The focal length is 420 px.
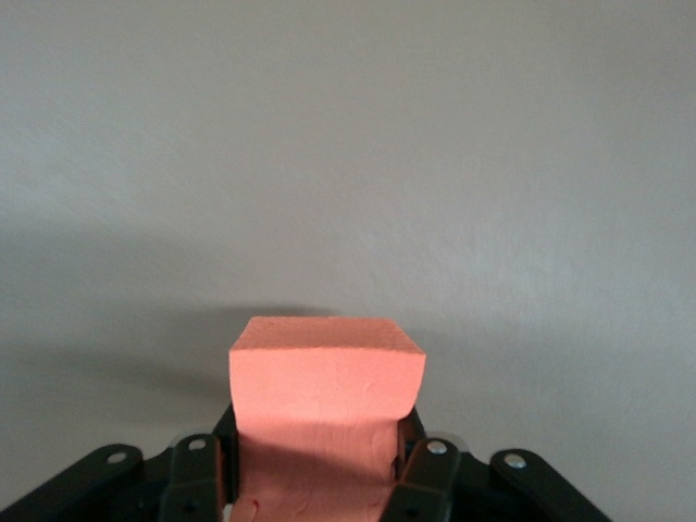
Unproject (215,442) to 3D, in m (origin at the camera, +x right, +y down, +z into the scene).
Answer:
(-0.038, 0.049, 0.117)

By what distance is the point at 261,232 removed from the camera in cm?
22.3

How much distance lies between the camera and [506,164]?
0.25 meters

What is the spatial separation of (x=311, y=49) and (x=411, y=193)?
0.10m

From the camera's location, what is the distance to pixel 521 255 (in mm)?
248

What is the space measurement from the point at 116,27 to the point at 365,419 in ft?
0.73

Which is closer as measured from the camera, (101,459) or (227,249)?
(101,459)

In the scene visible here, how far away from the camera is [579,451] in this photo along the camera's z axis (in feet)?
0.84

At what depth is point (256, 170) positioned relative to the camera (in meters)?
0.22

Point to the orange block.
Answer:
(326, 381)

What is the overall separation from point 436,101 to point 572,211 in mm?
106

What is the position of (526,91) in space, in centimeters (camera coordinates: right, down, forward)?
(10.4, -10.3, 24.7)

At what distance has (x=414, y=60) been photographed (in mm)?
236

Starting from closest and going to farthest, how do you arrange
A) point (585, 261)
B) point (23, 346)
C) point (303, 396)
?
point (303, 396) → point (23, 346) → point (585, 261)

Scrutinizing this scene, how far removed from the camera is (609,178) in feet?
0.84

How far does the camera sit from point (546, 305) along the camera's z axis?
251mm

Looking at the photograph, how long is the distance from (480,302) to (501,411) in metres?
0.07

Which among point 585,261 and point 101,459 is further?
point 585,261
